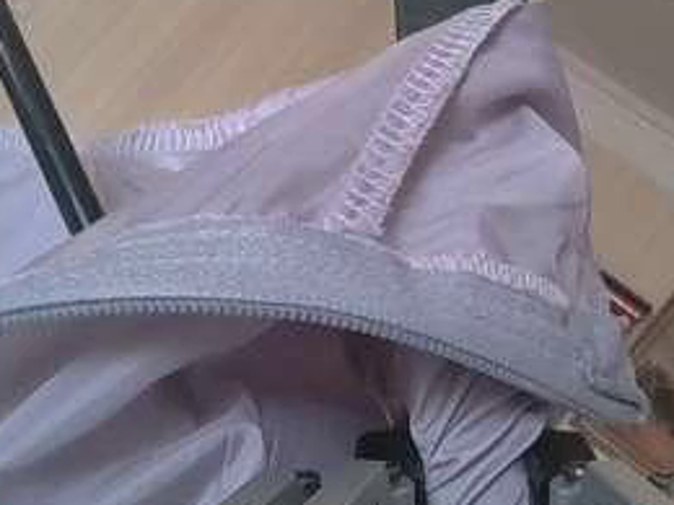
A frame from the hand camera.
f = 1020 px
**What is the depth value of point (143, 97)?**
171.3 in

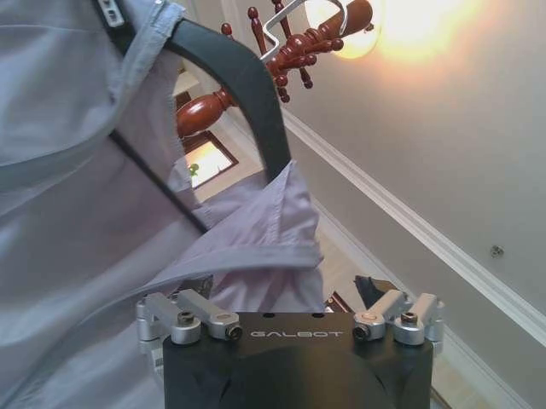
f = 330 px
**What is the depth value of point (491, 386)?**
117.5 in

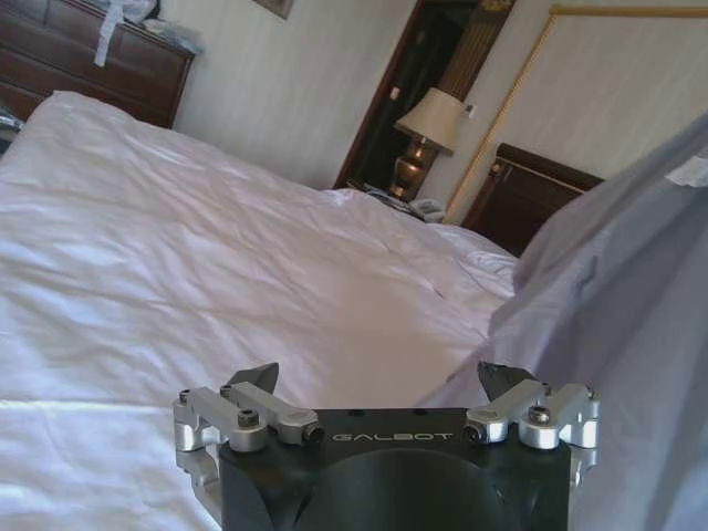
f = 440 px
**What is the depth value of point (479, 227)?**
102.5 in

